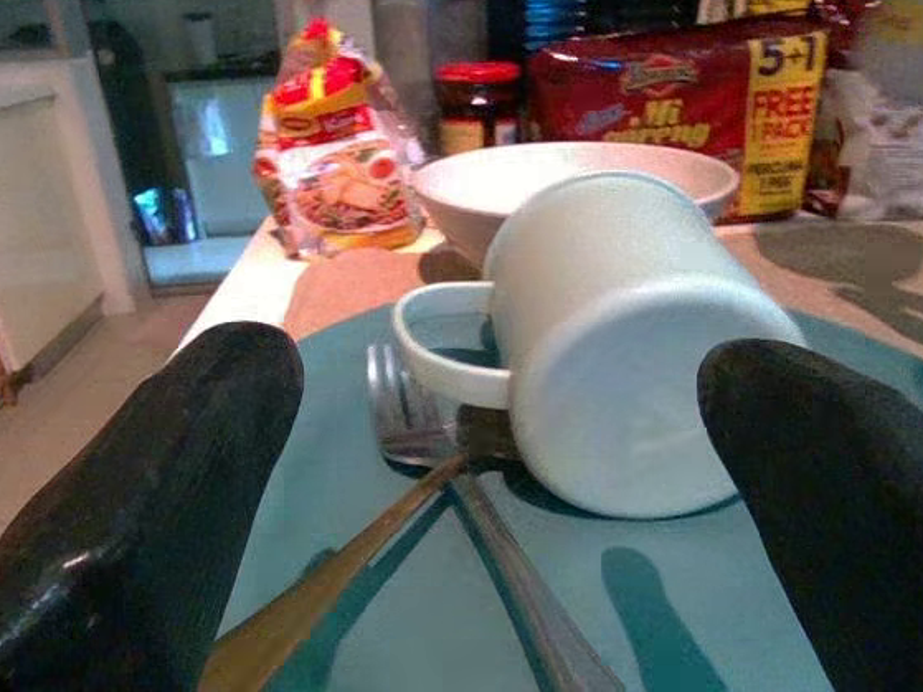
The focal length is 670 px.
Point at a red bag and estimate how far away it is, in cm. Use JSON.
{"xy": [676, 83], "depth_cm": 41.3}
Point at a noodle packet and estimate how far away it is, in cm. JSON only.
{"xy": [331, 164], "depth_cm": 41.5}
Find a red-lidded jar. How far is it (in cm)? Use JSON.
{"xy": [478, 101], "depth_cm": 46.4}
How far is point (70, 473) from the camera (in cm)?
6.4
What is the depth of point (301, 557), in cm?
16.6
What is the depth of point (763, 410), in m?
0.088
